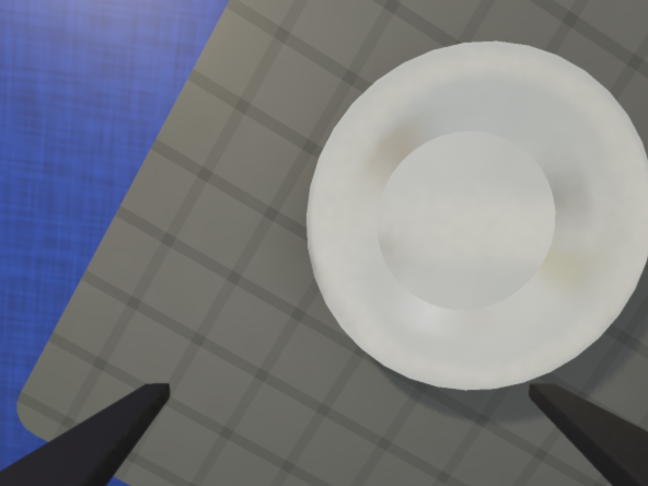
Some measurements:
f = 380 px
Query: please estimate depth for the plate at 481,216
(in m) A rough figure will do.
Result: 0.19 metres
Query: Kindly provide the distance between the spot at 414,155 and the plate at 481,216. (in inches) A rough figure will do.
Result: 2 inches
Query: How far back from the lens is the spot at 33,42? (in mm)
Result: 187 millimetres
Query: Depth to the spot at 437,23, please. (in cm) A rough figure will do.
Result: 19 centimetres
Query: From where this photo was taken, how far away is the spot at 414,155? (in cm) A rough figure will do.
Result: 19 centimetres
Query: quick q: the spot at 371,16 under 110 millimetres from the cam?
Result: no
